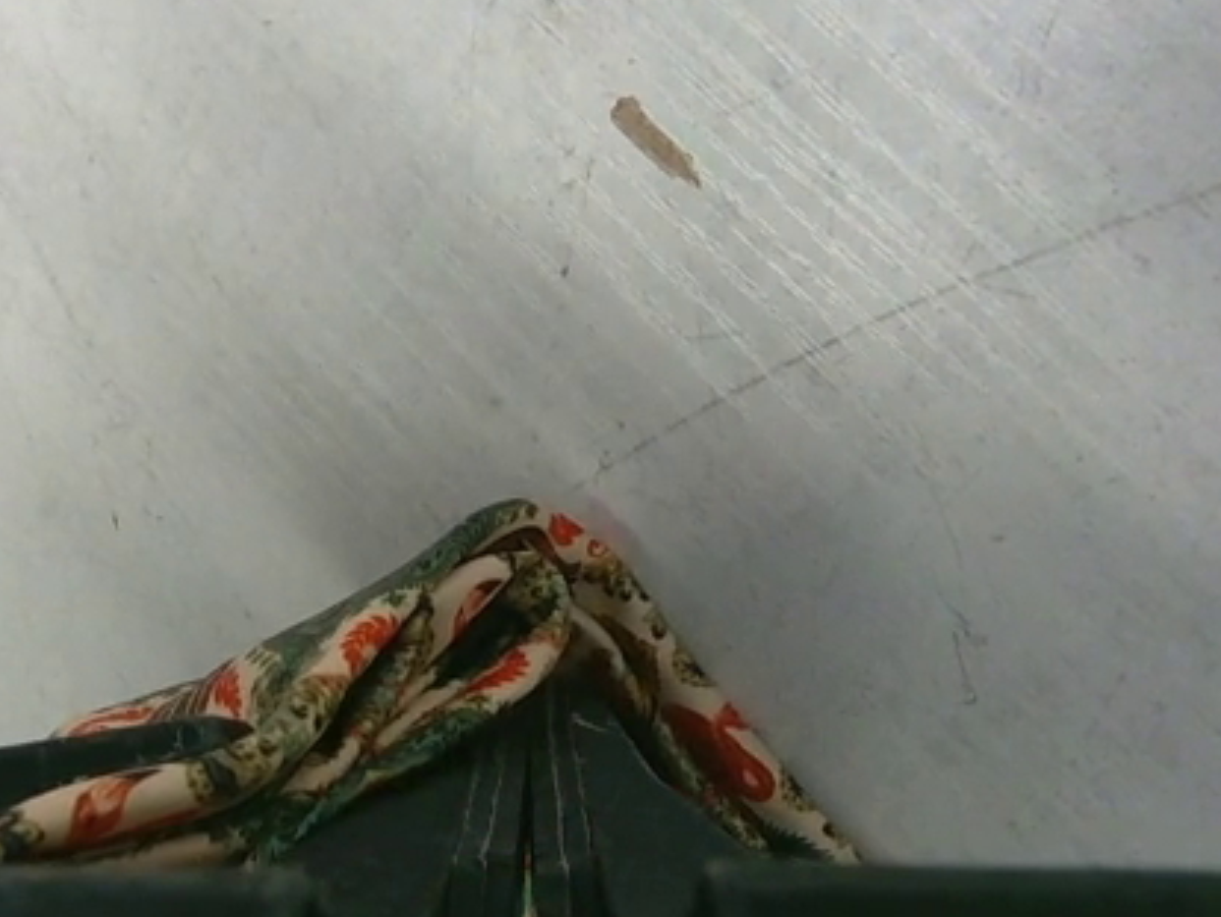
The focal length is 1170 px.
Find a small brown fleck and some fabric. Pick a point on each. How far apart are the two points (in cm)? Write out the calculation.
Small brown fleck: at (629, 116), depth ≈ 12.3 cm
Fabric: at (378, 685), depth ≈ 11.0 cm
Difference across the image ≈ 6.3 cm
Depth difference = 12.3 − 11.0 = 1.3 cm
Straight-line distance = √(difference across the image² + depth difference²) = √(6.3² + 1.3²) = 6.4 cm
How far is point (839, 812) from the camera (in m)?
0.138
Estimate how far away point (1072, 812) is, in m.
0.122
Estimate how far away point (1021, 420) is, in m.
0.112
